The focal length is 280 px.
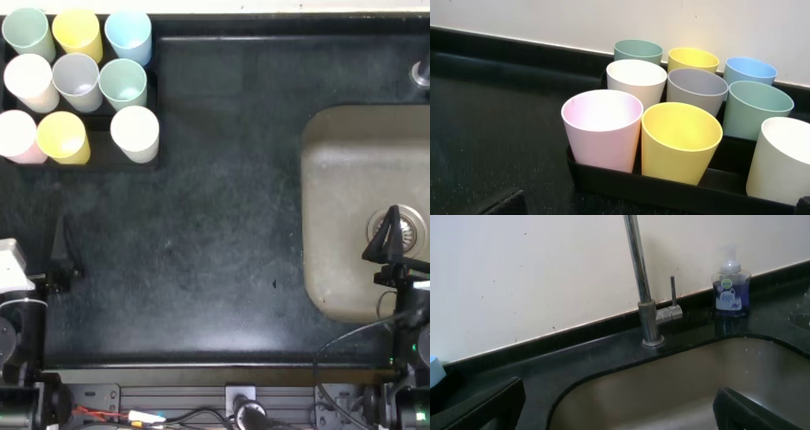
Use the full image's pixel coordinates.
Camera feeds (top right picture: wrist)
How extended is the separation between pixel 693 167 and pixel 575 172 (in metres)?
0.113

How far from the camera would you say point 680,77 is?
36.4 centimetres

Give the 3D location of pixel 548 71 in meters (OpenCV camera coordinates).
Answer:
(-0.132, -0.067, 0.546)

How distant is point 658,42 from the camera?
495 mm

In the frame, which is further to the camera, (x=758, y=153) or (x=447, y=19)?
(x=447, y=19)

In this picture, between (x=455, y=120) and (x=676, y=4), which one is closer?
(x=455, y=120)

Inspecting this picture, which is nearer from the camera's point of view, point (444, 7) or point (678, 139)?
point (678, 139)

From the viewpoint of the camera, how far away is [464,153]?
0.335 meters

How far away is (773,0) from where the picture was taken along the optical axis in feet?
1.374

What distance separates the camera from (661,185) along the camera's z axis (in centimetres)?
25.6

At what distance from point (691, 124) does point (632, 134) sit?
71 mm

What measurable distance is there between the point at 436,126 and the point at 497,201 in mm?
348

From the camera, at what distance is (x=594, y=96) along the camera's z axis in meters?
0.294

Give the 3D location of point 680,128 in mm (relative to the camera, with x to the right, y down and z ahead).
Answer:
(65, 22, 296)

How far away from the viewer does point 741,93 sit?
350mm

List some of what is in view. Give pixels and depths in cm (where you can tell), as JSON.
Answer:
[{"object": "pink cup", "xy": [601, 128]}, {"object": "tray wall", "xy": [659, 194], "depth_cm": 26.4}]

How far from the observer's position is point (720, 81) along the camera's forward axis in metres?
0.342

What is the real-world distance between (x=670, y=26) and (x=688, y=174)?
11.85 inches
